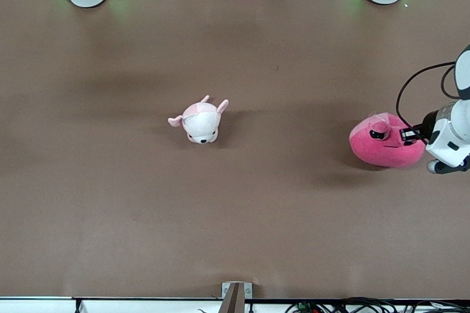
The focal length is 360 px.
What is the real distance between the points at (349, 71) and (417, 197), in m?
0.434
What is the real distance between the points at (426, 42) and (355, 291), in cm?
82.8
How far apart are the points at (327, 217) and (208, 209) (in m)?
0.338
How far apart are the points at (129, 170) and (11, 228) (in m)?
0.361
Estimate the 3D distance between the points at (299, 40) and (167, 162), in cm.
59.5
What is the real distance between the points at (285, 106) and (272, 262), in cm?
46.3
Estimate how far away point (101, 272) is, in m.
0.987
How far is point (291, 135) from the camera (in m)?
1.113
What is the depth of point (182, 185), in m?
1.068
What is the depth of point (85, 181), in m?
1.076
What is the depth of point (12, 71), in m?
1.210
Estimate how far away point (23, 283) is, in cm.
97.9
